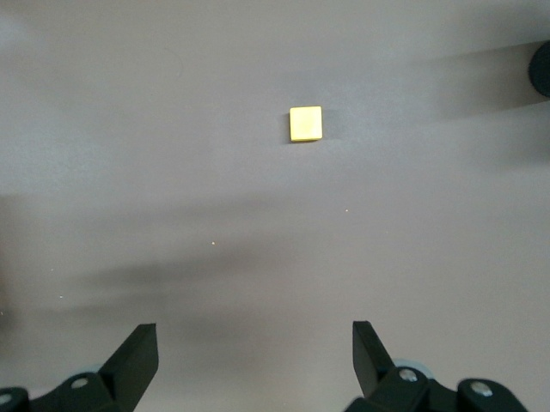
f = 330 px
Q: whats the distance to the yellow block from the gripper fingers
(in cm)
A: 40 centimetres.
